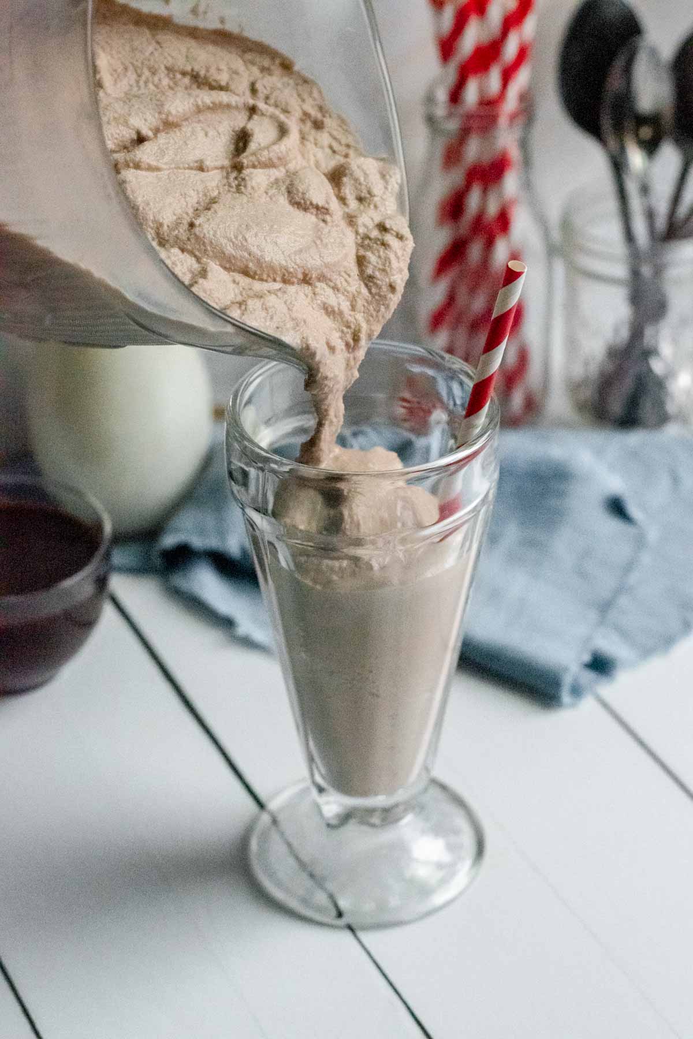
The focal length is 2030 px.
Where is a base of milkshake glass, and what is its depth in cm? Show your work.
Pixel: (366, 857)
Edges: (252, 862), (482, 853)
Apparent span = sqrt((482 - 252)^2 + (862 - 853)^2) = 230 px
Physical span: about 8.0 cm
Depth = focal length * physical span / apparent span = 2030 * 8.0 / 230 = 70.6 cm
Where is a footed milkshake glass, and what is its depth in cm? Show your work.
Pixel: (364, 628)
Edges: (368, 924), (372, 346)
Apparent span = sqrt((372 - 368)^2 + (924 - 346)^2) = 578 px
Physical span: about 19.1 cm
Depth = focal length * physical span / apparent span = 2030 * 19.1 / 578 = 67.1 cm
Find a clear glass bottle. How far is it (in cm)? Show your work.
Pixel: (481, 242)
Edges: (444, 74), (506, 423)
Apparent span = sqrt((506 - 444)^2 + (423 - 74)^2) = 354 px
Physical span: about 15.8 cm
Depth = focal length * physical span / apparent span = 2030 * 15.8 / 354 = 90.6 cm
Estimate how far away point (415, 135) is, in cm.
94.4
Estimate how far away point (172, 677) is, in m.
0.79
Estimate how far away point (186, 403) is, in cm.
84.2
